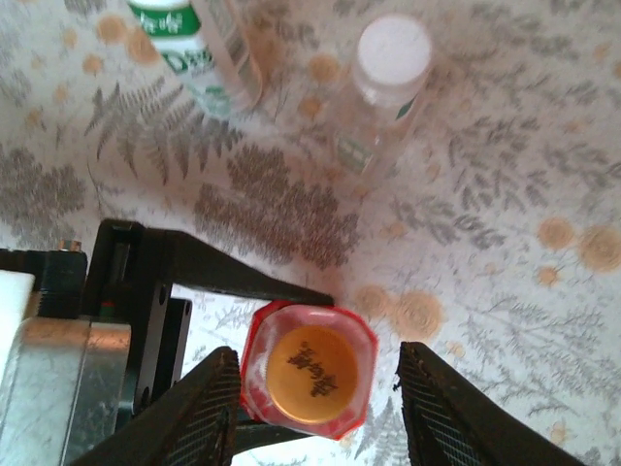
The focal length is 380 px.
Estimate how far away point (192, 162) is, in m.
0.355
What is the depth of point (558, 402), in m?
0.319
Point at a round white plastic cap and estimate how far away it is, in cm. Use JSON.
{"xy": [395, 49], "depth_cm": 18.6}
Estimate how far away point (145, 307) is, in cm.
14.4
